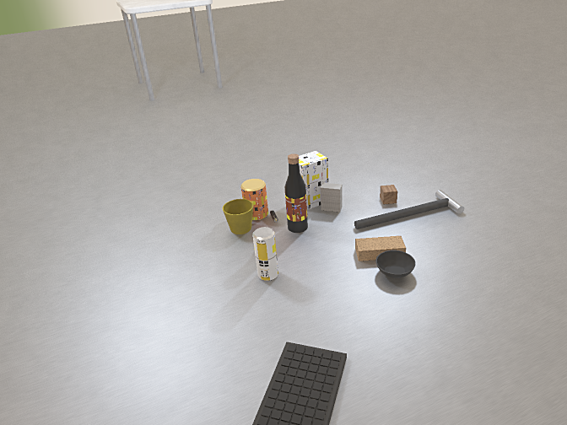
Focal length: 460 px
sensor-to-cup @ x=239, y=221 distance: 131.3cm
camera range to the cube @ x=388, y=194: 141.3cm
distance between the cup @ x=239, y=221 and the bowl @ x=395, y=263: 44.9cm
the box @ x=377, y=246 to the point at x=382, y=220 straight line: 15.6cm
the bowl @ x=395, y=263 depth value: 117.6cm
depth to the box @ x=377, y=246: 119.5cm
